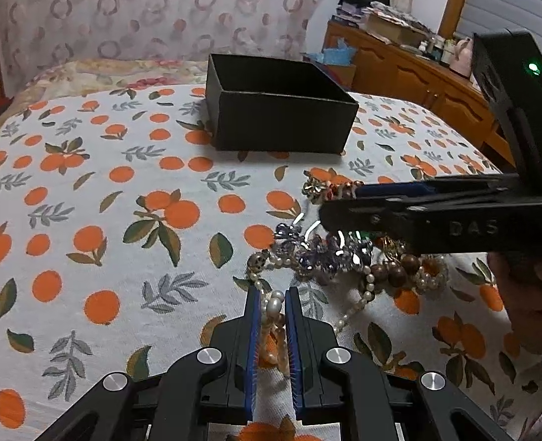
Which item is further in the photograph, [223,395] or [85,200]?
[85,200]

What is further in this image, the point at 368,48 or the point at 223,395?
the point at 368,48

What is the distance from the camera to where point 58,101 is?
298mm

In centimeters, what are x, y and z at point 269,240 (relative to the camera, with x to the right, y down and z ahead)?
(-0.1, 1.3, 19.9)

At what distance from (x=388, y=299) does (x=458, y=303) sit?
6.3 cm

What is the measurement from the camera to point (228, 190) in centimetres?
22.8

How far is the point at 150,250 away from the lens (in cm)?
17.5

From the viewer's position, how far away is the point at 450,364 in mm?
151

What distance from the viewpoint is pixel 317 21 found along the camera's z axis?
1996 mm

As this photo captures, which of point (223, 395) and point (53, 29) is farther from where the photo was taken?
point (53, 29)

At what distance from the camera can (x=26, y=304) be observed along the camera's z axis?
0.127 metres

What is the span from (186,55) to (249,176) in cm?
204.4

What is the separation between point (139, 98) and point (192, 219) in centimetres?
21.7

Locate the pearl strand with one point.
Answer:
(274,308)

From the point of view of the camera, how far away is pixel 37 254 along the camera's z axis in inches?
5.96

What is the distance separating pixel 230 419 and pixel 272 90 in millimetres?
357

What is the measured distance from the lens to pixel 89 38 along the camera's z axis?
146.9 cm

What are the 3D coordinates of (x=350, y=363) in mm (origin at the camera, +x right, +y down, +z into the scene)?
(22, 39, 76)
